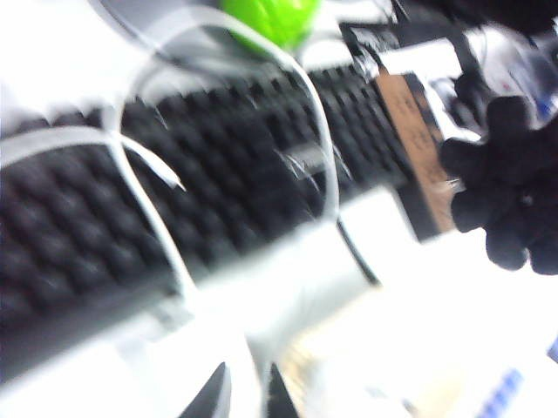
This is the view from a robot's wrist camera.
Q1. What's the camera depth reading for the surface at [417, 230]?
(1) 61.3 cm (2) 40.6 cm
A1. 2

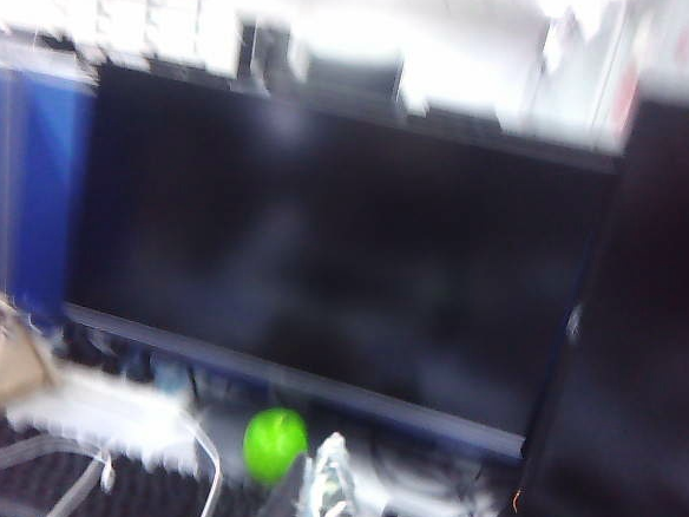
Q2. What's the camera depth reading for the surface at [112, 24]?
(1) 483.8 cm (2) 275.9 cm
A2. 2

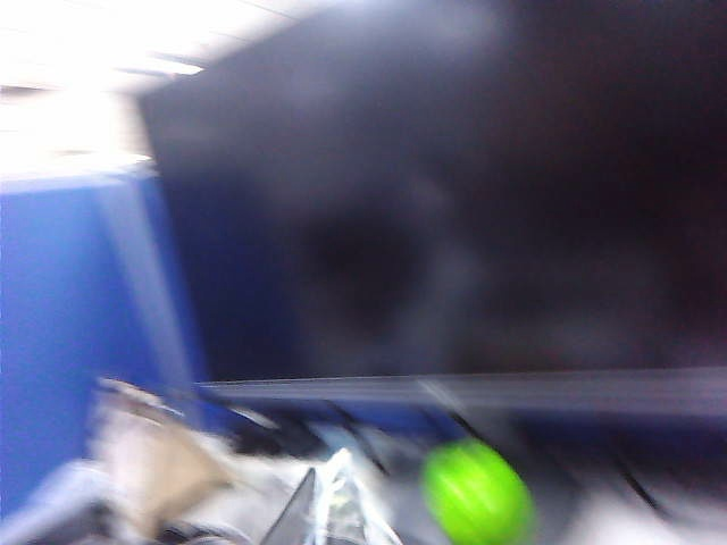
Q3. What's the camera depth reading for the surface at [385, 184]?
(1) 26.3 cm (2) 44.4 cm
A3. 2

